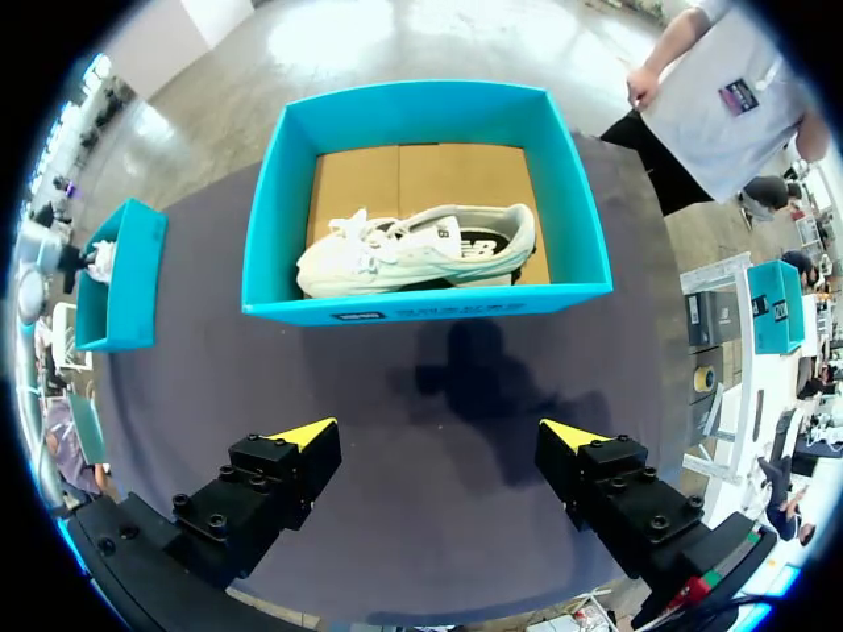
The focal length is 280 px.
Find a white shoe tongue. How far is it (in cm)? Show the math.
Pixel: (440, 236)
Opposite edges: (403, 237), (460, 237)
Span in pixels = 460 - 403 = 57 px
Real span ≈ 5.9 cm
Distance = focal length × real span / span in pixels = 280 × 5.9 / 57 = 29.0 cm
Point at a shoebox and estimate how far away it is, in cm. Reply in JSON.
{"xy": [399, 150], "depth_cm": 38.5}
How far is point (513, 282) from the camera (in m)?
0.368
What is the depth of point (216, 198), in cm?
37.6
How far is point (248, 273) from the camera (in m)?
0.229
